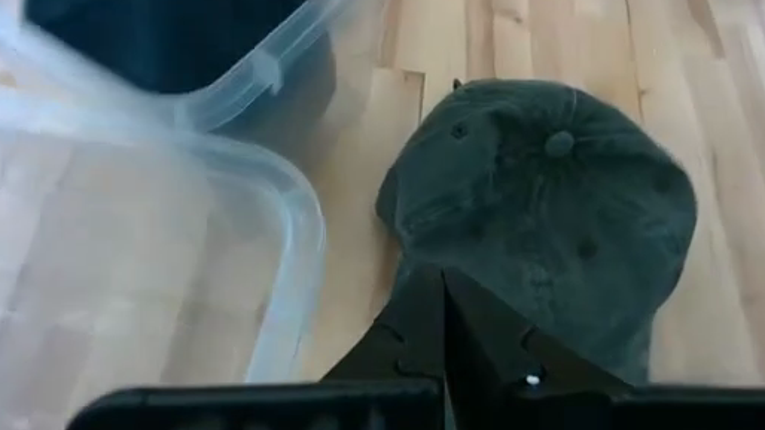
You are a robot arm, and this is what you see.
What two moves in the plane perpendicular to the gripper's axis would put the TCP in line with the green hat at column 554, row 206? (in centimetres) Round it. 8 centimetres right, 5 centimetres down.
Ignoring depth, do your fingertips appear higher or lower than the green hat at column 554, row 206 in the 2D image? Lower.
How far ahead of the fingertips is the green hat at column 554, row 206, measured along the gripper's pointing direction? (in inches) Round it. Approximately 7 inches.
